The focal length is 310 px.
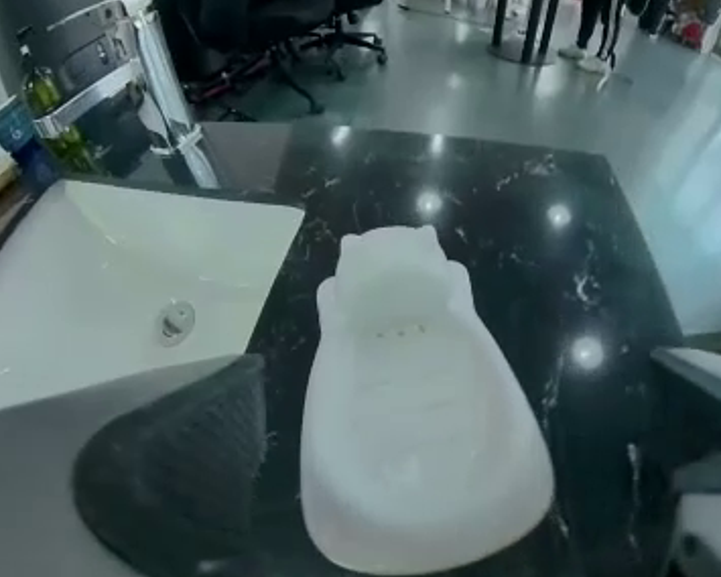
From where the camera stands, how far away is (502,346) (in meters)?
0.18

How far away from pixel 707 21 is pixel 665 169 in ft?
16.48

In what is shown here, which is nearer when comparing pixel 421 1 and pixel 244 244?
pixel 244 244

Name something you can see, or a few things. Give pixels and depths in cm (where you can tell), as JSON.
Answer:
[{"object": "black tabletop", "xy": [608, 244], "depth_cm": 20.3}, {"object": "soap dish", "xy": [413, 395]}, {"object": "sink", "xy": [49, 291]}]

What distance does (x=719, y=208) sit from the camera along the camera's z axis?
0.80 m

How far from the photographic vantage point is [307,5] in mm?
1142

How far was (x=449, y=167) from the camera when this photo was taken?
0.901 ft

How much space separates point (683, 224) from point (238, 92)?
2456 millimetres

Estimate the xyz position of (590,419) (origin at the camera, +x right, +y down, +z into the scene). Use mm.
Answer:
(129, 88, 152)

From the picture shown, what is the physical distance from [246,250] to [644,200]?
4.832ft

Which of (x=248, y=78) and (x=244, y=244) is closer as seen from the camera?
(x=244, y=244)

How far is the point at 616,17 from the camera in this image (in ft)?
3.67

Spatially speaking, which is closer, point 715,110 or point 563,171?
point 563,171

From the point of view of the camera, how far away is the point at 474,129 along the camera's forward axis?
4.130ft

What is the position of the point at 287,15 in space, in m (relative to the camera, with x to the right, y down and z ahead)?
(-0.400, -1.107, 1.016)

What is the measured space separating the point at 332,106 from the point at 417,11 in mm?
2463

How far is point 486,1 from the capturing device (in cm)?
272.0

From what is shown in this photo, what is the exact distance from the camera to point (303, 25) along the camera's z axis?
3.482 feet
